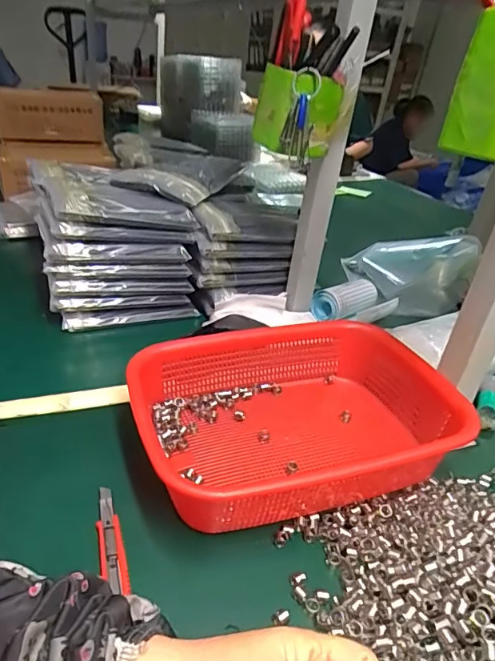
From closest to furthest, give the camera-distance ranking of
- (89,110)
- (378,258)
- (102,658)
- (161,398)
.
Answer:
(102,658)
(161,398)
(378,258)
(89,110)

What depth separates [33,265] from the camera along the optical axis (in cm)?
93.1

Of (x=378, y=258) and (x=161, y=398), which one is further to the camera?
(x=378, y=258)

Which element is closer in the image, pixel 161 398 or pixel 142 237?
pixel 161 398

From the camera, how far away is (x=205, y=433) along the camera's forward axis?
467 millimetres

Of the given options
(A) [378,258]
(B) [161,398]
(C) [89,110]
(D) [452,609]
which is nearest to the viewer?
(D) [452,609]

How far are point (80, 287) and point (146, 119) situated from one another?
7.277 ft

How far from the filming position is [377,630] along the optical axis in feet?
1.026

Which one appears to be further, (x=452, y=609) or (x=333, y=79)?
(x=333, y=79)

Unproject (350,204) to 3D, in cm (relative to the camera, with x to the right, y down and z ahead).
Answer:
(30.7, -38.0, 158.9)

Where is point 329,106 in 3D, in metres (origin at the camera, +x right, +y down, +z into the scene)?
(0.084, -0.244, 0.571)

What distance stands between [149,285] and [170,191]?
5.55 inches

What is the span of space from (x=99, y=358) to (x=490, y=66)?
22.10 inches

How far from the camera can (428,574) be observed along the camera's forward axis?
339 mm

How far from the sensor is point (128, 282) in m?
0.659

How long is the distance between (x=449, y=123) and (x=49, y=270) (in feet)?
1.542

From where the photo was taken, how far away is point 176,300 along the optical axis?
0.694 meters

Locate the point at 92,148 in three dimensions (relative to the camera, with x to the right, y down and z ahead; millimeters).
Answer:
(-423, -468, 1292)

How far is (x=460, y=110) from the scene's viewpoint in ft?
1.160

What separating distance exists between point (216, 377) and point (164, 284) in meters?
0.212

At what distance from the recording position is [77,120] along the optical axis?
132.6 centimetres

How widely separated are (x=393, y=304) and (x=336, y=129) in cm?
27.4

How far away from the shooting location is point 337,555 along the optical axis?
36.9 cm
